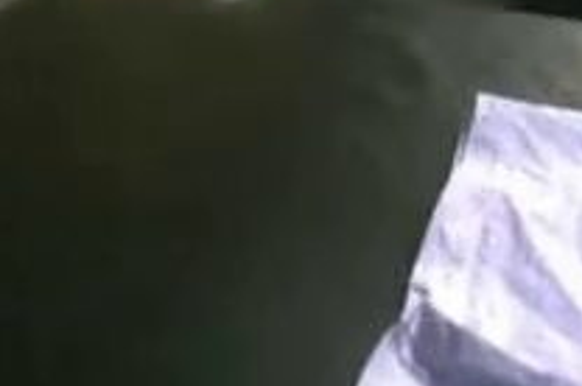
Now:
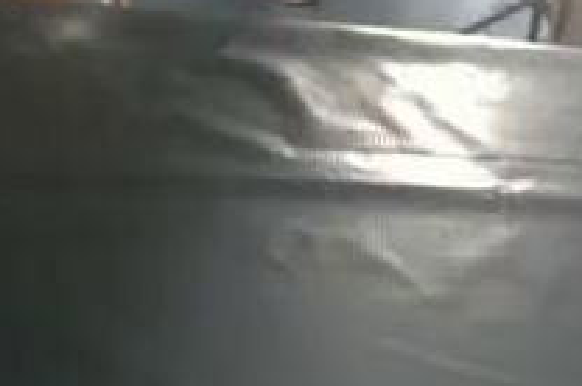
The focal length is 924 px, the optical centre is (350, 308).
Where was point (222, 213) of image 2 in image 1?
[345, 140]
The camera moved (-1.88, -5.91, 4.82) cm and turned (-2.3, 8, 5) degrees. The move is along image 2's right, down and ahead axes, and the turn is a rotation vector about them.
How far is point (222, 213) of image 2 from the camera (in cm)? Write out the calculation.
In image 1: (345, 140)
Lens distortion: small
Corrected for the turn = (345, 140) rotated by (2.3, -8, -5) degrees = (198, 106)
Parallax in y = 106 − 213 = -107 px
Pixels from centre = 106 − 308 = -202 px
Depth = (focal length × move down − pixels from centre × move ahead) ÷ parallax = (924 × (-5.91) − (-202) × 4.82) ÷ (-107) = (-5460.84 − (-973.64)) ÷ (-107) = -4487.2 ÷ (-107) = 41.9 cm
